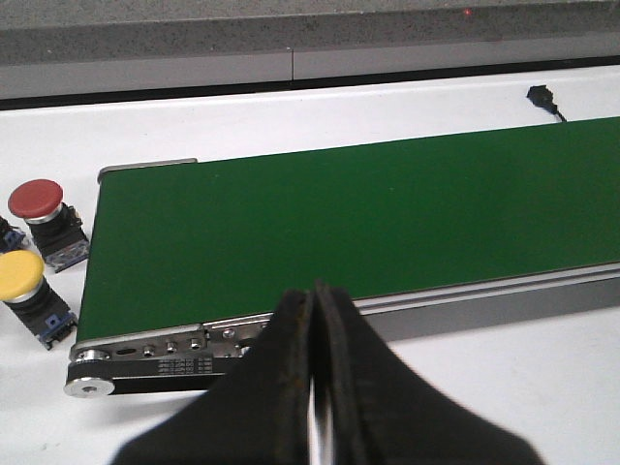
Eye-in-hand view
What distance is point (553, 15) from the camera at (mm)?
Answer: about 549 mm
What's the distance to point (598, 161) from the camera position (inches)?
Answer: about 16.0 in
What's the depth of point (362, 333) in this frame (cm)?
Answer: about 9.0 cm
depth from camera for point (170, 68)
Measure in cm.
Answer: about 53.7 cm
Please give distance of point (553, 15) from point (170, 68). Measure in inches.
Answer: about 17.3 in
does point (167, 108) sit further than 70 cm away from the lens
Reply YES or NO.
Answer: NO
